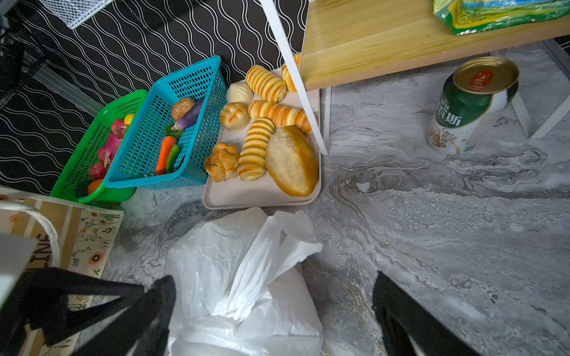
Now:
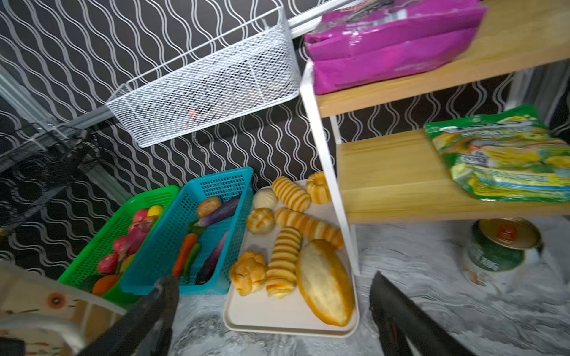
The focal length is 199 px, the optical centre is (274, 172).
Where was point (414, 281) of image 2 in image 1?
[379, 153]
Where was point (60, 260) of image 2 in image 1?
[49, 171]
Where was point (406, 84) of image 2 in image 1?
out of view
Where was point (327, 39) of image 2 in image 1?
out of view
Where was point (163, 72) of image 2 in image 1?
out of view
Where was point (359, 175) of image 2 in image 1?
[327, 34]
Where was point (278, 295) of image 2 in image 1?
[249, 178]
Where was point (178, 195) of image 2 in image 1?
[147, 98]
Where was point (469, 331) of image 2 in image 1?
[419, 188]
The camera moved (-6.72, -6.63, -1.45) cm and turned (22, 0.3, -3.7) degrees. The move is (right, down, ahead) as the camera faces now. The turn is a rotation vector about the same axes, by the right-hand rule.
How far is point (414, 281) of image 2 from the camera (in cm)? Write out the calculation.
In image 1: (379, 153)
Lens distortion: small, but non-square pixels can throw off triangulation
Estimated depth ≈ 35.1 cm
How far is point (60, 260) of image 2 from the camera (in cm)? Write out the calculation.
In image 1: (49, 171)
Lens distortion: small
Corrected for the turn = (49, 171) rotated by (-22, -0.3, 3.7) degrees = (31, 235)
Disparity in x = 31 − 60 = -29 px
Pixels from centre = 31 − 274 = -243 px
Depth = (focal length × move right − pixels from centre × move ahead) / disparity = (199 × (-6.72) − (-243) × (-1.45)) / (-29) = (-1337.28 − 352.35) / (-29) = -1689.63 / (-29) = 58.3 cm
